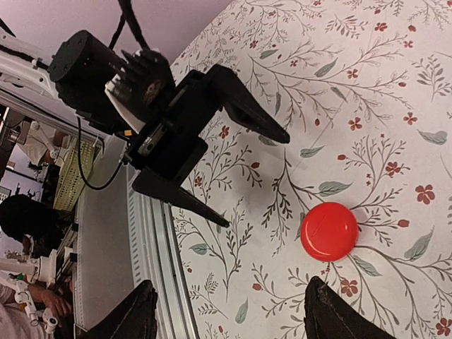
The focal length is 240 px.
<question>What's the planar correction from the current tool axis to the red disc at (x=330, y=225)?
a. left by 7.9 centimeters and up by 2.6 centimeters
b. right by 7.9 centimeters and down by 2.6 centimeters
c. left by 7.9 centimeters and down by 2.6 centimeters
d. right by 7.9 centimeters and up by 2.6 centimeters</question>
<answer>b</answer>
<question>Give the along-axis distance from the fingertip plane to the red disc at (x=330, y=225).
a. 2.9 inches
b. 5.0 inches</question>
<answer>a</answer>
